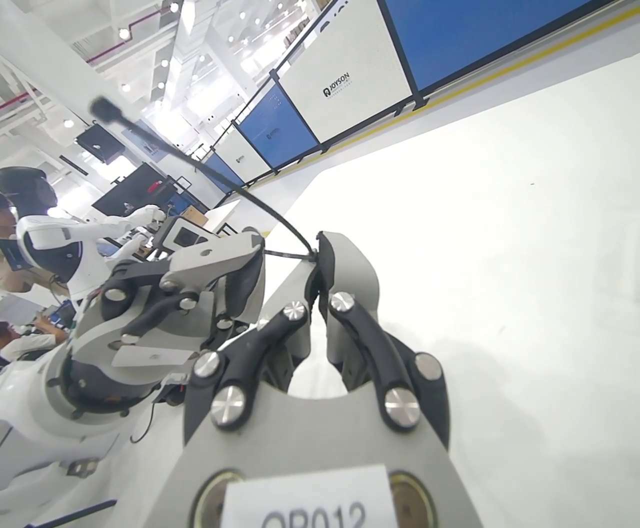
1. How far does the camera sit from the spot at pixel 536,501?
Depth: 0.4 ft.
2. Please report the distance between the lens and the spot at pixel 474,59.
It's roughly 5.7 ft from the lens.
3. Need the closer of the spot at pixel 218,81 and the spot at pixel 311,204 to the camera.
The nearer one is the spot at pixel 311,204.
4. How much distance lies between the spot at pixel 536,501 and the spot at pixel 218,81, point to point?
Close to 20.4 ft.
